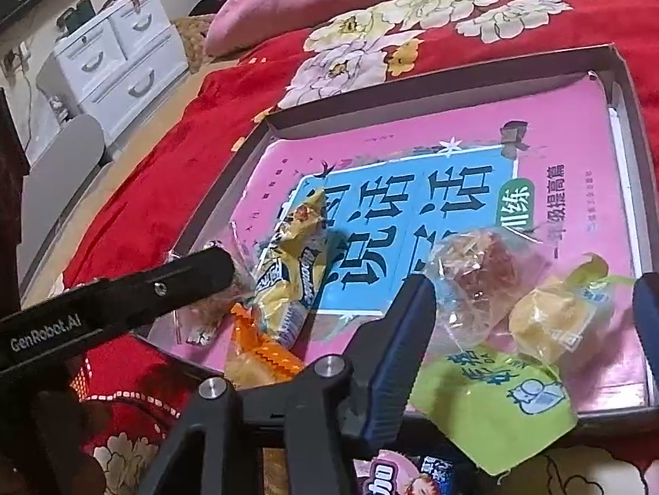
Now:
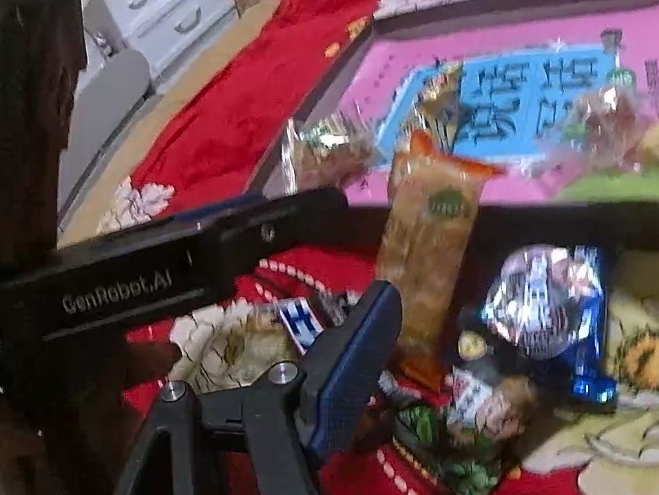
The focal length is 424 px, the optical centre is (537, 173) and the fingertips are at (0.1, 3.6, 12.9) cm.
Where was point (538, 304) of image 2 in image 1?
out of view
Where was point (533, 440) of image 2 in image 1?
out of view
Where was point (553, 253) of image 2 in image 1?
[399, 463]
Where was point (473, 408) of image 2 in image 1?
out of view
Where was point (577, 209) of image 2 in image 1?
[419, 422]
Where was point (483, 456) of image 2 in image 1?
out of view
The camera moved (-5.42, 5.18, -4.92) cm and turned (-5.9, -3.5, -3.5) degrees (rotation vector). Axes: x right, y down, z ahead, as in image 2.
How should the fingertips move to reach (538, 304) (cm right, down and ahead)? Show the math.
Same point in image 1: out of view, so can't triangulate
Depth by eye ≈ 16.4 cm
Right of the camera = (x - centre x) × depth / focal length = (538 - 537) × 16.4 / 424 = 0.0 cm
Down from the camera = (y - centre y) × depth / focal length = (304 - 173) × 16.4 / 424 = 5.1 cm
From the fingertips = (right, down, depth) - fingertips = (0.0, 5.1, 16.4) - (0.1, 3.6, 12.9) = (-0.1, 1.5, 3.5) cm
Between the fingers? no
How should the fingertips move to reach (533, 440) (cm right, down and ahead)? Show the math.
Same point in image 1: out of view, so can't triangulate
Depth by eye ≈ 13.6 cm
Right of the camera ≈ -0.2 cm
Down from the camera ≈ 10.0 cm
From the fingertips = (right, down, depth) - fingertips = (-0.2, 10.0, 13.6) - (0.1, 3.6, 12.9) = (-0.3, 6.4, 0.7) cm
Between the fingers? no
